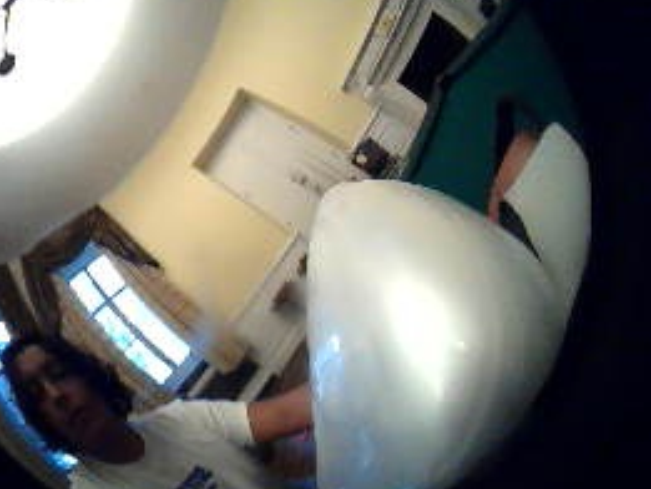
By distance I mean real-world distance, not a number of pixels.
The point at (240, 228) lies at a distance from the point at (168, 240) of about 104 centimetres.
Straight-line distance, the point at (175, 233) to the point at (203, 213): 48 centimetres.
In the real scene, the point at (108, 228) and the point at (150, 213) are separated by 67 centimetres, point to point.
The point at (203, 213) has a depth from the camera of 218 centimetres.
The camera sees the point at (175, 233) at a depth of 204 centimetres.
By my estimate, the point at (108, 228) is 146 centimetres from the camera.
